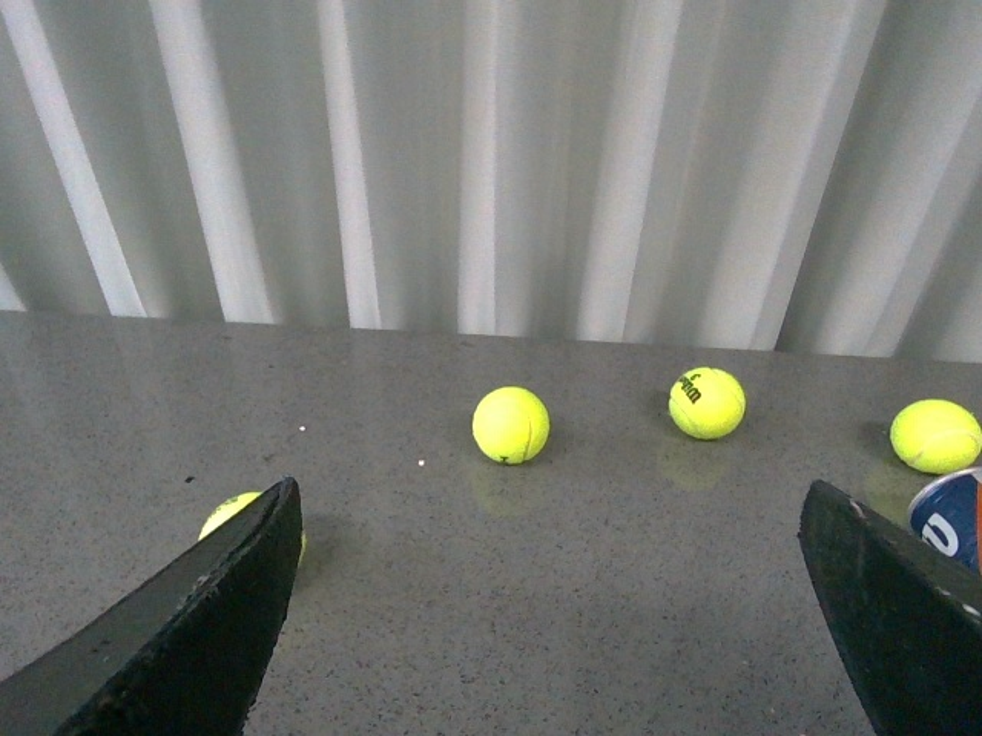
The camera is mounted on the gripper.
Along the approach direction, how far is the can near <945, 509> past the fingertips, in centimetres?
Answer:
About 21.8cm.
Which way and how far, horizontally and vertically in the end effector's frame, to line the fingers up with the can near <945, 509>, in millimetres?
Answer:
The gripper should go 286mm right and 201mm down.
